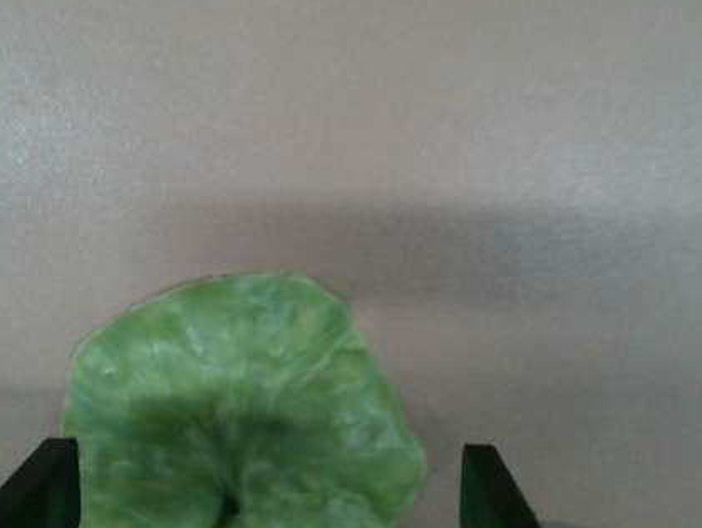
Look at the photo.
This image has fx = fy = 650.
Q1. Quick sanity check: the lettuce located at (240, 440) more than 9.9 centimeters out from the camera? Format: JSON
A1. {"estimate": true}

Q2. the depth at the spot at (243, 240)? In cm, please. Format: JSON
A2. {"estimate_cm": 20.1}

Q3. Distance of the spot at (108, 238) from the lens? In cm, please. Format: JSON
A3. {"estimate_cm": 19.3}

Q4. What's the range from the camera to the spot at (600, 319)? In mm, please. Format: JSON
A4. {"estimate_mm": 225}

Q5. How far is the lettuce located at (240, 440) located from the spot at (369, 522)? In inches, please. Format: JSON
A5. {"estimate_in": 2.0}

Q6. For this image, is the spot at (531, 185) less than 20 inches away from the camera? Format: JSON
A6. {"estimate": true}

